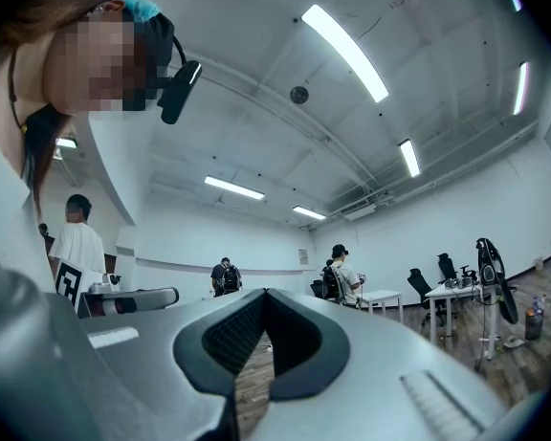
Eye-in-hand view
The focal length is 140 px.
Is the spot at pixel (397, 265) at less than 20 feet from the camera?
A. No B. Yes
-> B. Yes
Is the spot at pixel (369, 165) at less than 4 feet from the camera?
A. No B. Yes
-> A. No
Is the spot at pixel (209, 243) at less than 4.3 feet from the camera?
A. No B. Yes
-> A. No
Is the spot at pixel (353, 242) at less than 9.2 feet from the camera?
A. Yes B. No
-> B. No
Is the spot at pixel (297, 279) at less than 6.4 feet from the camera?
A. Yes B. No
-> B. No
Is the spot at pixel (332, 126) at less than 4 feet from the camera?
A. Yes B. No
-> B. No
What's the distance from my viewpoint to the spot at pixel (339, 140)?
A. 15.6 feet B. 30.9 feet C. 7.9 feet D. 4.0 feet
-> C. 7.9 feet
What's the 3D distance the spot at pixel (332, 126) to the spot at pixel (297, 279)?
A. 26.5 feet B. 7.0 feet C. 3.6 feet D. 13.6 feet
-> D. 13.6 feet
